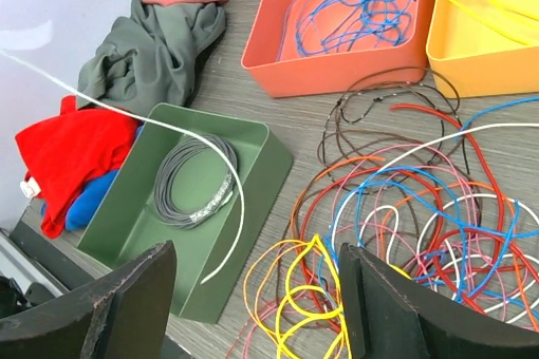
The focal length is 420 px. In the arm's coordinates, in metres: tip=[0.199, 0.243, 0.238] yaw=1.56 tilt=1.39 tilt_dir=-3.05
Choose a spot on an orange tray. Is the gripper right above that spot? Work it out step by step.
Orange tray: pixel (295, 75)
Where the gripper would land: (403, 345)
Offset right in the image ≈ -0.057 m
Offset up in the image ≈ 0.264 m
Image right, in the arm's axes = (cos(yaw), sin(yaw)) = (cos(1.56), sin(1.56)) = (0.011, 1.000)
Image up, in the arm's axes = (-sin(yaw), cos(yaw)) = (-1.000, 0.011)
Move = offset right × image right + offset up × image up = -0.057 × (0.011, 1.000) + 0.264 × (-1.000, 0.011) = (-0.265, -0.054) m
New position = tip + move = (0.199, 0.243) + (-0.265, -0.054) = (-0.066, 0.189) m
Distance to move = √((-0.265)² + (-0.054)²) = 0.270 m
Lined up (within 0.02 m)? 0.270 ≥ 0.02, so no
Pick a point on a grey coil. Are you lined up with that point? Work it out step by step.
Grey coil: pixel (189, 147)
Where the gripper would land: (403, 345)
Offset right in the image ≈ -0.217 m
Offset up in the image ≈ 0.250 m
Image right, in the arm's axes = (cos(yaw), sin(yaw)) = (cos(1.56), sin(1.56)) = (0.011, 1.000)
Image up, in the arm's axes = (-sin(yaw), cos(yaw)) = (-1.000, 0.011)
Move = offset right × image right + offset up × image up = -0.217 × (0.011, 1.000) + 0.250 × (-1.000, 0.011) = (-0.252, -0.214) m
New position = tip + move = (0.199, 0.243) + (-0.252, -0.214) = (-0.053, 0.029) m
Distance to move = √((-0.252)² + (-0.214)²) = 0.331 m
Lined up (within 0.02 m)? 0.331 ≥ 0.02, so no
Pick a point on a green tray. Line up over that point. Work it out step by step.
Green tray: pixel (126, 226)
Where the gripper would land: (403, 345)
Offset right in the image ≈ -0.304 m
Offset up in the image ≈ 0.162 m
Image right, in the arm's axes = (cos(yaw), sin(yaw)) = (cos(1.56), sin(1.56)) = (0.011, 1.000)
Image up, in the arm's axes = (-sin(yaw), cos(yaw)) = (-1.000, 0.011)
Move = offset right × image right + offset up × image up = -0.304 × (0.011, 1.000) + 0.162 × (-1.000, 0.011) = (-0.165, -0.302) m
New position = tip + move = (0.199, 0.243) + (-0.165, -0.302) = (0.034, -0.059) m
Distance to move = √((-0.165)² + (-0.302)²) = 0.344 m
Lined up before the move (within 0.02 m)? 0.344 ≥ 0.02, so no
